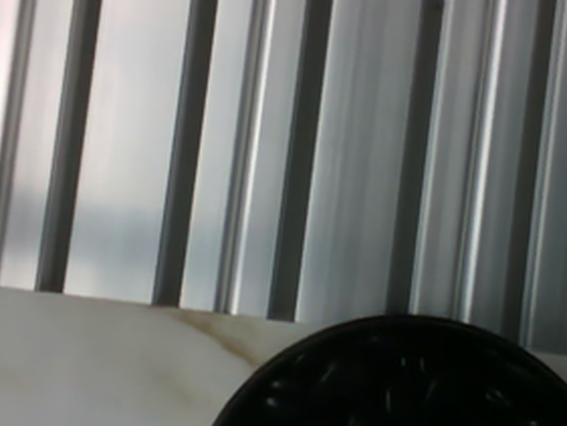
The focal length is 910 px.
Input: Say the depth of the point at [335, 108].
Output: 317 mm
Input: Depth-wise, which is further back, the point at [311, 168] or the bowl located at [416, 416]?
Output: the point at [311, 168]
Input: The point at [376, 210] — depth?
Output: 314 mm
Input: If I'm looking through this camera, how far away is the point at [132, 17]?
Output: 320 mm
Input: Range to the point at [89, 196]?
Output: 316 mm
Input: Estimate the distance from the camera to the point at [509, 5].
Output: 318 mm
